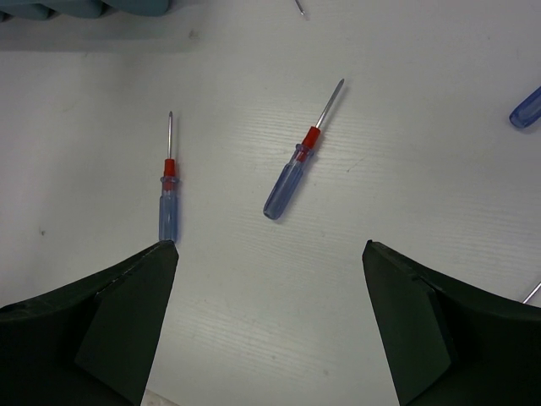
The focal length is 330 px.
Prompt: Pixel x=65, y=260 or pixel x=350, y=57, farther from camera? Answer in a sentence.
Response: Pixel x=65, y=260 is the farther one.

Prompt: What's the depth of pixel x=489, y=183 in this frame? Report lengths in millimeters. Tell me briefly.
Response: Estimated at 283mm.

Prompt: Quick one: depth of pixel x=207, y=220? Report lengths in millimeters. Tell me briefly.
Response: 382mm or so.

